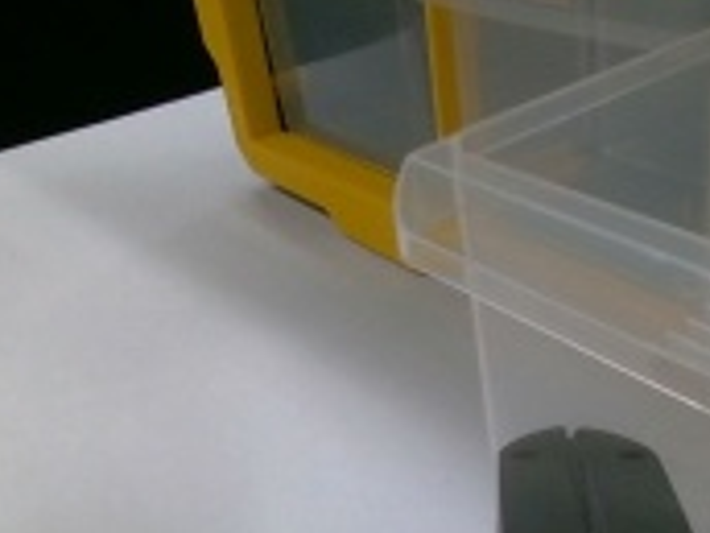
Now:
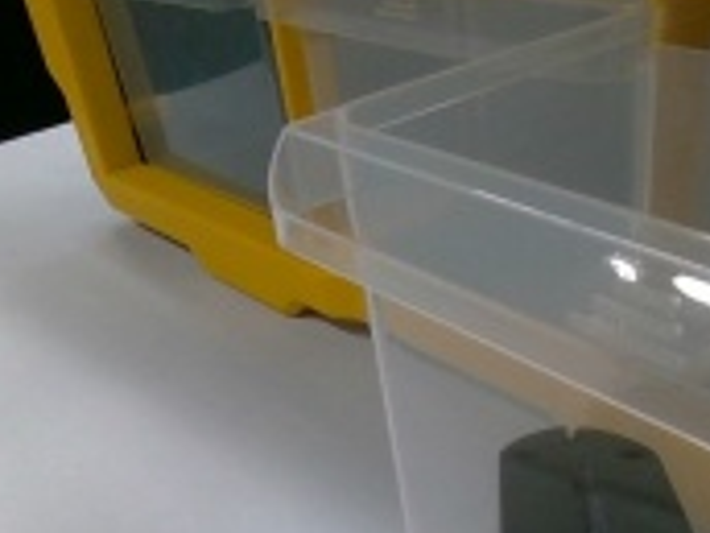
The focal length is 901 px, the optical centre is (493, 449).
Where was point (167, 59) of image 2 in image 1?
[313, 32]
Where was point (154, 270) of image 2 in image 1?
[291, 230]
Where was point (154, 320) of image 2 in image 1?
[293, 274]
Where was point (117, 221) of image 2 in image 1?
[258, 184]
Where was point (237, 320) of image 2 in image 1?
[367, 277]
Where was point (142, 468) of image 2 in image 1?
[288, 403]
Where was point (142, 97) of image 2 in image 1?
[287, 67]
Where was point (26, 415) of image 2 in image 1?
[184, 353]
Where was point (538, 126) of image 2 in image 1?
[679, 102]
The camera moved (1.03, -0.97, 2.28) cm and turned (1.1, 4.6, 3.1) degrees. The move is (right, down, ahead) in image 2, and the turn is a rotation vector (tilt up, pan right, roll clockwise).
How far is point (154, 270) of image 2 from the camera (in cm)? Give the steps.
Same point in image 1: (291, 230)
Lens distortion: small
Without the rotation = (291, 230) rotated by (-1.1, -4.6, -3.1) degrees = (203, 257)
Disparity in x = 203 - 154 = 49 px
Pixels from centre = 203 - 493 = -290 px
Depth = (focal length · move right - pixels from centre · move ahead) / disparity = (901 · 1.03 - (-290) · 2.28) / 49 = (928.03 - (-661.2)) / 49 = 1589.23 / 49 = 32.4 cm
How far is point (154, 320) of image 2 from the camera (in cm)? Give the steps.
Same point in image 1: (293, 274)
Lens distortion: small
Without the rotation = (293, 274) rotated by (-1.1, -4.6, -3.1) degrees = (207, 302)
Disparity in x = 207 - 154 = 53 px
Pixels from centre = 207 - 493 = -286 px
Depth = (focal length · move right - pixels from centre · move ahead) / disparity = (901 · 1.03 - (-286) · 2.28) / 53 = (928.03 - (-652.08)) / 53 = 1580.11 / 53 = 29.8 cm
